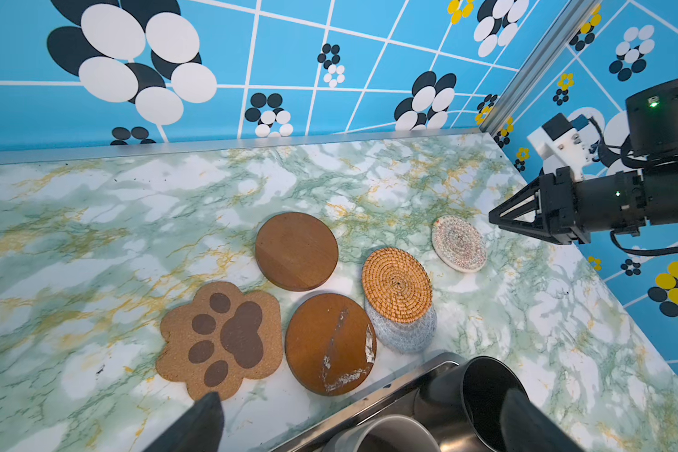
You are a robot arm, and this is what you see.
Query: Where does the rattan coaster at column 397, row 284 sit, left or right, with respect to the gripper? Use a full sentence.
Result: In the photo, the rattan coaster at column 397, row 284 is found to the right of the gripper.
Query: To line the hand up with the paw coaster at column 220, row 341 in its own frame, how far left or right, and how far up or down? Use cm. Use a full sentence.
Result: To center the paw coaster at column 220, row 341 on the tool axis, the gripper moves 14.5 centimetres to the left and 15.2 centimetres down.
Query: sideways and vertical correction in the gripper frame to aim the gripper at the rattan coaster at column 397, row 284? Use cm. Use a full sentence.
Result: Aligning the claw with the rattan coaster at column 397, row 284 in the gripper's own frame takes 5.6 centimetres to the right and 16.4 centimetres down.
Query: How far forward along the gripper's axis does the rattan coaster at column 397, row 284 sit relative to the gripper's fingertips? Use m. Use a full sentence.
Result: In the gripper's forward direction, the gap from the tips to the rattan coaster at column 397, row 284 measures 0.290 metres.
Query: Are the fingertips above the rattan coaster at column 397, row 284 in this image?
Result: No.
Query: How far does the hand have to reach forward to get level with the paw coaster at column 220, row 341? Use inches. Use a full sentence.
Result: The forward distance from the fingertips along the gripper's axis to the paw coaster at column 220, row 341 is 7.1 inches.
